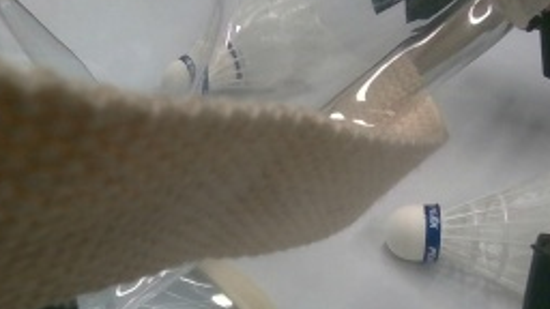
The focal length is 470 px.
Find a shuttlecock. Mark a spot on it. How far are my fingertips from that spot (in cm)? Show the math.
Where the fingertips would meet: pixel (291, 254), depth ~ 11.4 cm
Shuttlecock: pixel (478, 234), depth ~ 19.3 cm
Forward = object depth - fingertip depth = 19.3 - 11.4 = 7.9 cm
Right of the fingertips ~ 8.4 cm
Down from the fingertips ~ -0.3 cm
Total distance = sqrt(forward**2 + right**2 + down**2) = sqrt(7.9**2 + 8.4**2 + (-0.3)**2) = 11.5 cm
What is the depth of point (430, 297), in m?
0.206
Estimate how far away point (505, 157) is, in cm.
30.6
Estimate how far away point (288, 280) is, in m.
0.201
